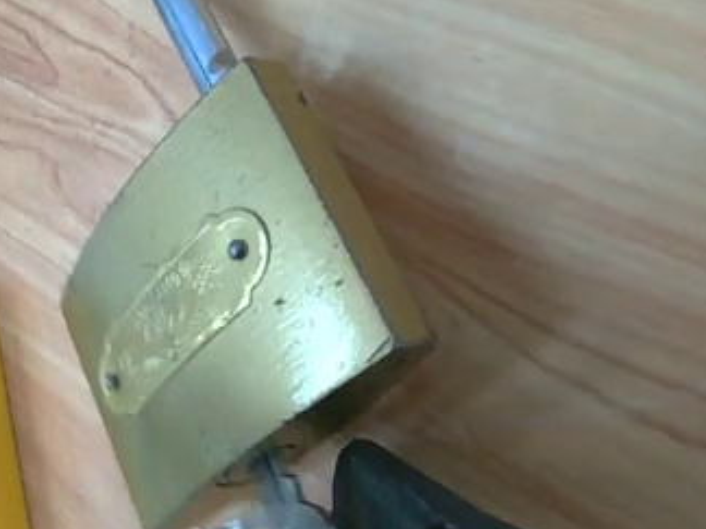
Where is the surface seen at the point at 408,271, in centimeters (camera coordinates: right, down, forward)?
(0.8, 0.1, 15.0)

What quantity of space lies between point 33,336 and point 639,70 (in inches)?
4.93

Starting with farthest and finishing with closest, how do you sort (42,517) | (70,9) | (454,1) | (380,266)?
1. (42,517)
2. (70,9)
3. (454,1)
4. (380,266)

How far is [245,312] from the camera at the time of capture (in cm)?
12.6

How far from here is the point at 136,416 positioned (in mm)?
140

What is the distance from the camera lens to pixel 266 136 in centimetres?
12.5

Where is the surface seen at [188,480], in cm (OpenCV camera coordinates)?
(-2.4, 3.2, 13.4)

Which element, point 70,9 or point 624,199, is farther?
point 70,9

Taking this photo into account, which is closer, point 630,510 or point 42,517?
point 630,510

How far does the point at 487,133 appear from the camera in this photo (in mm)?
142

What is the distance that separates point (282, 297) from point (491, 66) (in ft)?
0.151

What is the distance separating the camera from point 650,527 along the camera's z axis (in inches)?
5.42

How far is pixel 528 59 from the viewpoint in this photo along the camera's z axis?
0.139 metres

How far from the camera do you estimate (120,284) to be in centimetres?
13.9

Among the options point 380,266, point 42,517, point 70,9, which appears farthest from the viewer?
point 42,517

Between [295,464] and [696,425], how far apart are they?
6.2 centimetres

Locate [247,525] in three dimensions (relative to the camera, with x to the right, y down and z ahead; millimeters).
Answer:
(-19, 46, 163)

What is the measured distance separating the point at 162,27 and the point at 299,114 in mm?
52

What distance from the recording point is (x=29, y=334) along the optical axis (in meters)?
0.192

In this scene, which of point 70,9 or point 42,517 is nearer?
point 70,9

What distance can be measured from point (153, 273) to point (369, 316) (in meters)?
0.036

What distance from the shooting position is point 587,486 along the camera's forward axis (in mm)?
141

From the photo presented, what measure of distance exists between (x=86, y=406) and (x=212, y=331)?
7.0 cm
